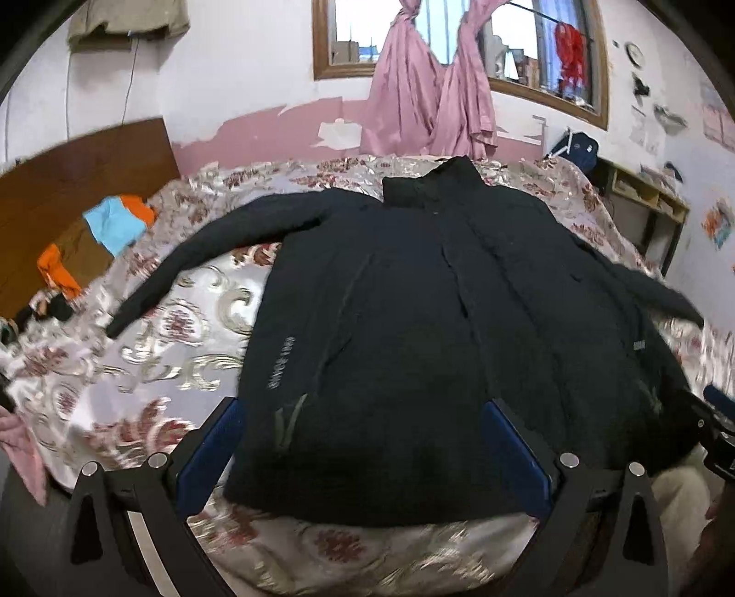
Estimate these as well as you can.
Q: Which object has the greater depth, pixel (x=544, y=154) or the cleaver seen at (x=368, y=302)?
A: cleaver not found
Q: Distance from camera: which is greater, pixel (x=472, y=401) or the large black jacket seen at (x=437, y=322)?
A: the large black jacket seen at (x=437, y=322)
Q: I'd like to know the distance between pixel (x=596, y=334) and the bed seen at (x=152, y=368).
A: 466 mm
